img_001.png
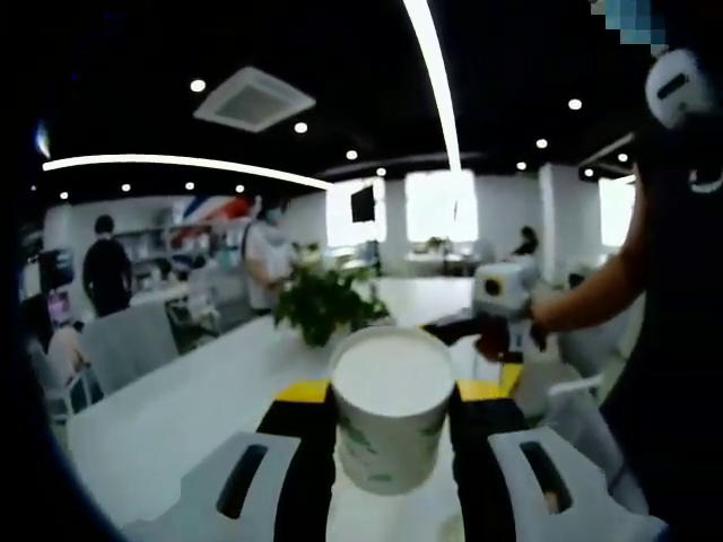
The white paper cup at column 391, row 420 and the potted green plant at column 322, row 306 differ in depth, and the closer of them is the white paper cup.
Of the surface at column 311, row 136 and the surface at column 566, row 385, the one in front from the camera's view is the surface at column 566, row 385.
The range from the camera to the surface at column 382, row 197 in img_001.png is eighteen feet.
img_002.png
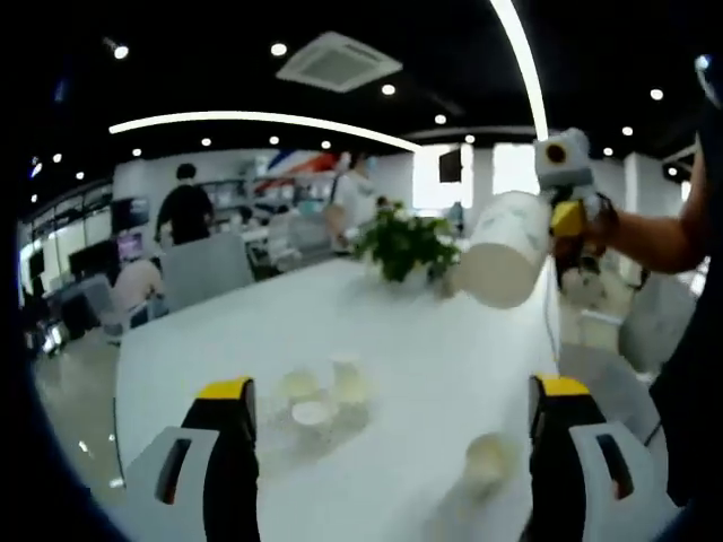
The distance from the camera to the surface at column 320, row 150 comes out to eighteen feet.
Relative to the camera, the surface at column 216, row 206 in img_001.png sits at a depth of fourteen feet.
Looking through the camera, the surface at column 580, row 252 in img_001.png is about twelve feet away.
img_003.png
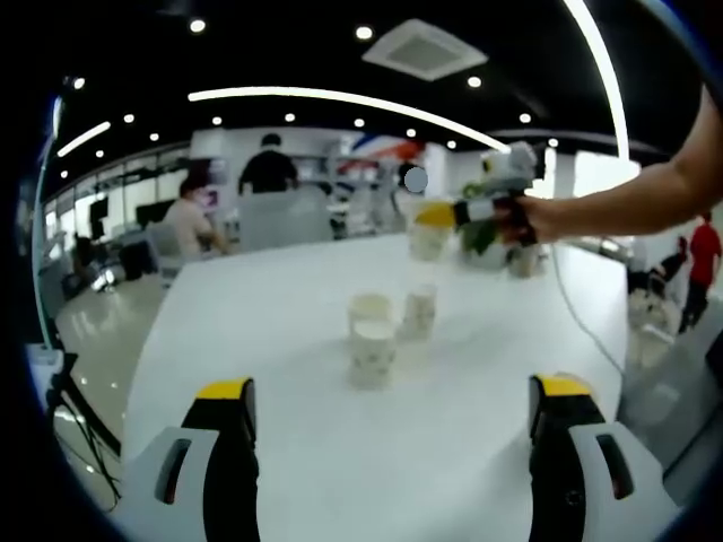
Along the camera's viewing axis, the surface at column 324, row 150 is fifteen feet out.
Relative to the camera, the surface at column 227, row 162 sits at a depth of seven feet.
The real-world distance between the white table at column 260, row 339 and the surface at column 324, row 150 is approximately seventeen feet.
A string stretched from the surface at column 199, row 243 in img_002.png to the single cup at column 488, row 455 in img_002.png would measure four feet.
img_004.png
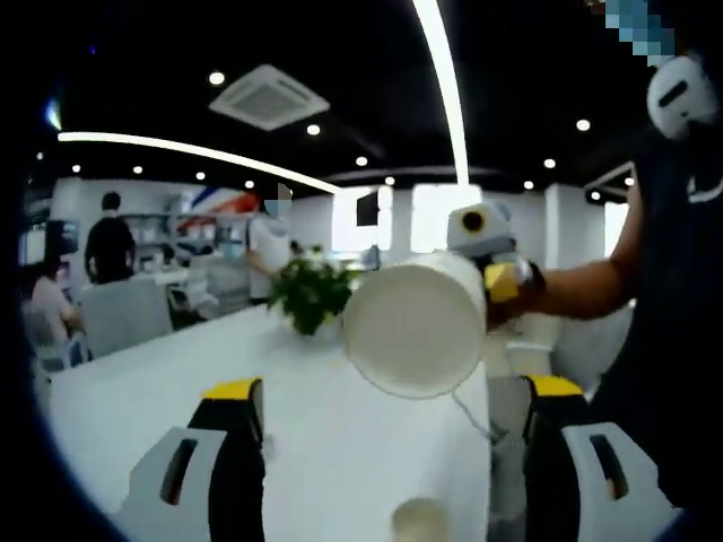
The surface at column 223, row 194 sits fifteen feet from the camera.
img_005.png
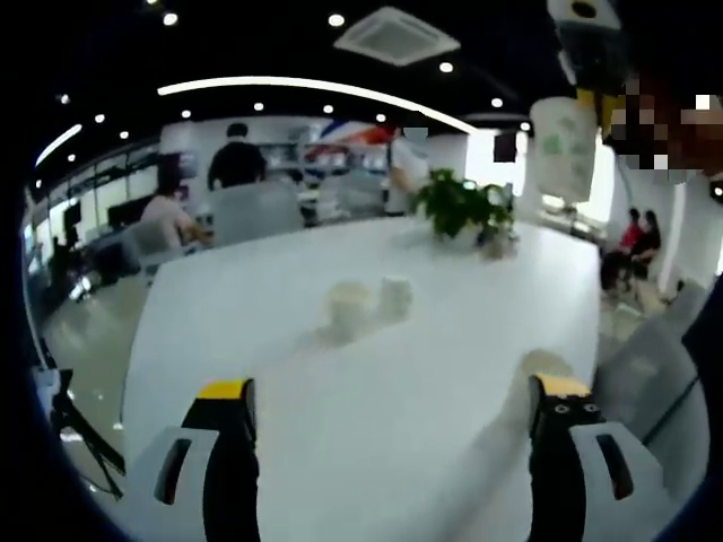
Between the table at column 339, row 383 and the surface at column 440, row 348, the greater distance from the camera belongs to the surface at column 440, row 348.
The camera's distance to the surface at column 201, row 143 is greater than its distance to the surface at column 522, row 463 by nine feet.
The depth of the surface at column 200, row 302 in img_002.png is three feet.
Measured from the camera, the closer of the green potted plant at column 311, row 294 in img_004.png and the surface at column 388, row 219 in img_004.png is the green potted plant at column 311, row 294 in img_004.png.
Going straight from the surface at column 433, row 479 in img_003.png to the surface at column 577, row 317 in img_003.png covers two feet.
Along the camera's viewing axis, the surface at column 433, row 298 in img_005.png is two feet out.
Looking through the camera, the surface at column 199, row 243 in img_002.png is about three feet away.
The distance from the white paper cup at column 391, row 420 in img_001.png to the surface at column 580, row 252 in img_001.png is seventeen feet.
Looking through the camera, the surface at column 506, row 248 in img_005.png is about three feet away.
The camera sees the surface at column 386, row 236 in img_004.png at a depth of nineteen feet.
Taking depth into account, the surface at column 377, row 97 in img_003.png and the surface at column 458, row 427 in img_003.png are sixteen feet apart.
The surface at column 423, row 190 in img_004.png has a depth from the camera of eighteen feet.
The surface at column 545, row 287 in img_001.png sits thirteen feet from the camera.
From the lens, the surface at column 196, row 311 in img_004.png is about seven feet away.
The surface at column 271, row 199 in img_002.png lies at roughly fifteen feet from the camera.
